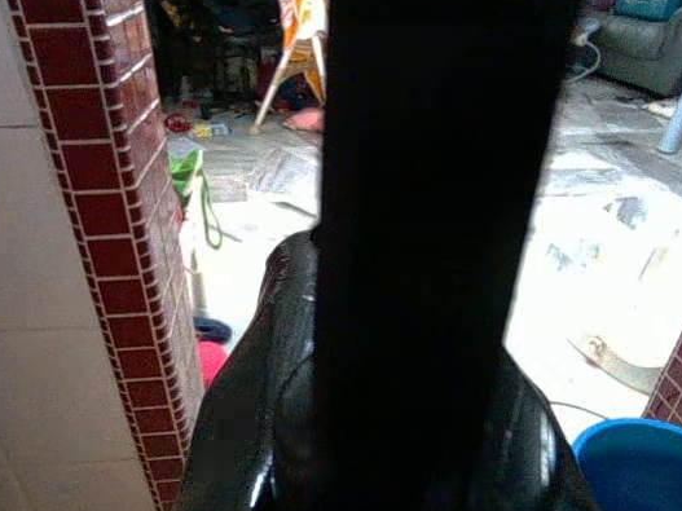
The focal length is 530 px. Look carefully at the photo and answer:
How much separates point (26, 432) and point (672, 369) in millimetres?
1085

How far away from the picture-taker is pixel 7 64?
0.43 metres

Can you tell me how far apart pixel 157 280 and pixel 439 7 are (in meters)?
0.57

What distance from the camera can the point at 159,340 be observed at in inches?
23.82

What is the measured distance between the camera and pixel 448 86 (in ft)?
0.16

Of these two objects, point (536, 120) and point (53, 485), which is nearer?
point (536, 120)

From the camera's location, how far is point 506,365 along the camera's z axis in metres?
0.07

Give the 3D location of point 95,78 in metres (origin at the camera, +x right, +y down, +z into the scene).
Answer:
(-0.215, -0.155, 0.450)

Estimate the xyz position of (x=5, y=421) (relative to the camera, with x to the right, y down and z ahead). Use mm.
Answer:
(-432, 213, 659)

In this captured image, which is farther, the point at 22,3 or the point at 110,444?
the point at 110,444

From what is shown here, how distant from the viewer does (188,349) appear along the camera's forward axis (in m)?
0.73

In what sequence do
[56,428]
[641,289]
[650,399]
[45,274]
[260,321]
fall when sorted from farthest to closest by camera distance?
[641,289] > [650,399] > [56,428] > [45,274] > [260,321]

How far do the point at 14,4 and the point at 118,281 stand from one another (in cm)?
27.4

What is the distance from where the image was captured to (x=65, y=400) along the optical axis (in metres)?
0.65

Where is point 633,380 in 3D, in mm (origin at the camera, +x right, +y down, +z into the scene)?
(642, 276, 1175)

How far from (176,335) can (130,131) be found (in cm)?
27.7

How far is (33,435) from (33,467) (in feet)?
0.22

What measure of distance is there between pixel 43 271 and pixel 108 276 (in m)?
0.07

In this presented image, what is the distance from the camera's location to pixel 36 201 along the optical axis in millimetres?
504

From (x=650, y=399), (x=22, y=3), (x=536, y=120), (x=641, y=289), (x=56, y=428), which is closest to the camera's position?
(x=536, y=120)

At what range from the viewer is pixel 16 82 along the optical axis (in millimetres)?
444

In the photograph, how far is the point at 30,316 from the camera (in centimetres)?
57.7

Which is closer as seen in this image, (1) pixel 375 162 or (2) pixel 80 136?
(1) pixel 375 162
